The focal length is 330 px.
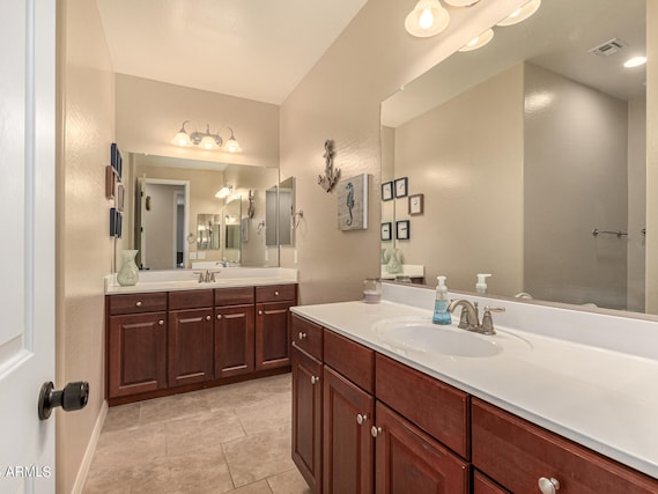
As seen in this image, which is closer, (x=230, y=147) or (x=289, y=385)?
(x=289, y=385)

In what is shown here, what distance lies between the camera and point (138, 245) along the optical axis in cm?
305

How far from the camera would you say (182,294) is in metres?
2.68

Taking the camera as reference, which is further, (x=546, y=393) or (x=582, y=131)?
(x=582, y=131)

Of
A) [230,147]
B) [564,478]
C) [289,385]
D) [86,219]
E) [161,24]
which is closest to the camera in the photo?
[564,478]

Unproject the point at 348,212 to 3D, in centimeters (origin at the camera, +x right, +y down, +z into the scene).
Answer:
(14, -24, 224)

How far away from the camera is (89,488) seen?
5.41 ft

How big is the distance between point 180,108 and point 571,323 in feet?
11.2

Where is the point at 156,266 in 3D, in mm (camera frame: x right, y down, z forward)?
(-1596, 181, 3135)

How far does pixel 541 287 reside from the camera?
3.84 ft

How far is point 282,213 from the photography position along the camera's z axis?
3.40m

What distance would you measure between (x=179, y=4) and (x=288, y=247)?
6.69 feet

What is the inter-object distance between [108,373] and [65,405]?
7.40 feet

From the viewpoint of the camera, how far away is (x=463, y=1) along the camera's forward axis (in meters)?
1.36

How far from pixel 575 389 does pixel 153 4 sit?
2.82 metres

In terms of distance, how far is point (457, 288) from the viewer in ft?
4.85

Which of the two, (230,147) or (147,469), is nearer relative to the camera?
(147,469)

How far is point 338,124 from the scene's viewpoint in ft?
7.90

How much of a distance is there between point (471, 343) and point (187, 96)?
3.25 metres

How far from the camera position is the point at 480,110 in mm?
1403

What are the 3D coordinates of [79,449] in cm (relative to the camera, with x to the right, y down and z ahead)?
(-119, 96, 162)

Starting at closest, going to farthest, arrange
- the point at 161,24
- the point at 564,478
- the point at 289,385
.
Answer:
1. the point at 564,478
2. the point at 161,24
3. the point at 289,385

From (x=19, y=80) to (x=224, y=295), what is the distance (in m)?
2.44
